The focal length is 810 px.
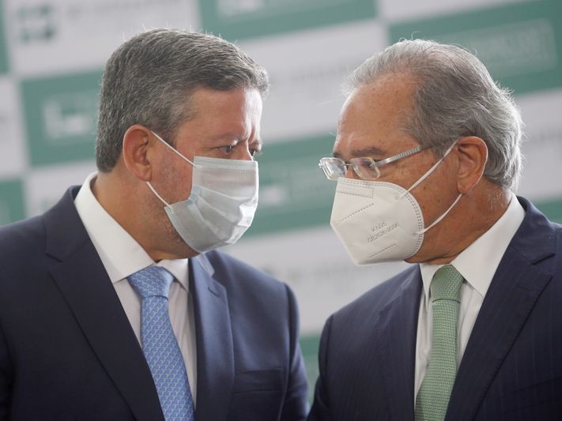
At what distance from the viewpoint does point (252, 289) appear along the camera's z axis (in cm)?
268

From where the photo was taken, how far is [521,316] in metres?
2.06

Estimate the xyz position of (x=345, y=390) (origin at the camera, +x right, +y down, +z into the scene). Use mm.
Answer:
(187, 526, 2357)

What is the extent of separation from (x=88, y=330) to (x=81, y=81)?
8.32 ft

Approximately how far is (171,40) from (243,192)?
509 millimetres

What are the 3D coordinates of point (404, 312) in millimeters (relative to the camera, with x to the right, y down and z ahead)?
(355, 294, 2326)

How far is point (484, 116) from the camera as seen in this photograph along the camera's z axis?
227 cm

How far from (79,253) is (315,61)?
225 cm

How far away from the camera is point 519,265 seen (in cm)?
214

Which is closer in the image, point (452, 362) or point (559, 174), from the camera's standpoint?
point (452, 362)

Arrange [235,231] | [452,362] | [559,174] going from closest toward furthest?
1. [452,362]
2. [235,231]
3. [559,174]

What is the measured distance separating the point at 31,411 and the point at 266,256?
220cm

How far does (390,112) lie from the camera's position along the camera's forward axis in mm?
2274

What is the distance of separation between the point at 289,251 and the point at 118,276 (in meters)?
1.92

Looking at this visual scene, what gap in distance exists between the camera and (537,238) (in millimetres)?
2191

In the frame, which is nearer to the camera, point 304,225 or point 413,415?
point 413,415

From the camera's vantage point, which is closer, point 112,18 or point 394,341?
point 394,341

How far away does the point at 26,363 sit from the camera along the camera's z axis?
213 centimetres

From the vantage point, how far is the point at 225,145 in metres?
2.41

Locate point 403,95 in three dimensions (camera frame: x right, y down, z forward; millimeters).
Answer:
(347, -324, 2285)

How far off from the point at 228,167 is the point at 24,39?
260 cm

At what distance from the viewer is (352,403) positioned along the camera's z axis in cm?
232

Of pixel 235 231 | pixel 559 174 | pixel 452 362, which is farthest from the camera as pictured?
pixel 559 174
